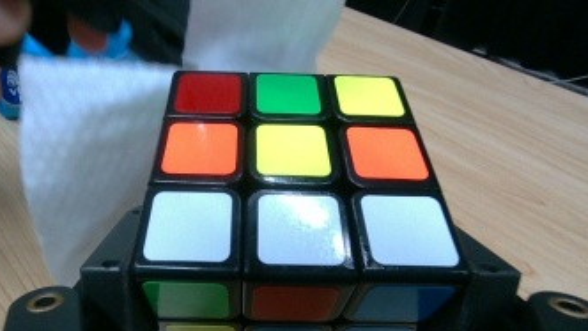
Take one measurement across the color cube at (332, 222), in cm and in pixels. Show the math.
True size ≈ 5.8 cm
Endpoints: (141, 218), (451, 225)
Apparent size = sqrt((451 - 141)^2 + (225 - 218)^2) = 310 px
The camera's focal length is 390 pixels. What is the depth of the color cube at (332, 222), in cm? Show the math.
Distance from the camera = focal length * true size / apparent size = 390 * 5.8 / 310 = 7.3 cm
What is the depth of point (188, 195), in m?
0.075
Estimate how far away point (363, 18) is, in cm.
46.4
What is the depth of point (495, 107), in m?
0.325
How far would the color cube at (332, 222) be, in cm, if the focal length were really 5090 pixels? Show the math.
Distance from the camera = focal length * true size / apparent size = 5090 * 5.8 / 310 = 95.2 cm
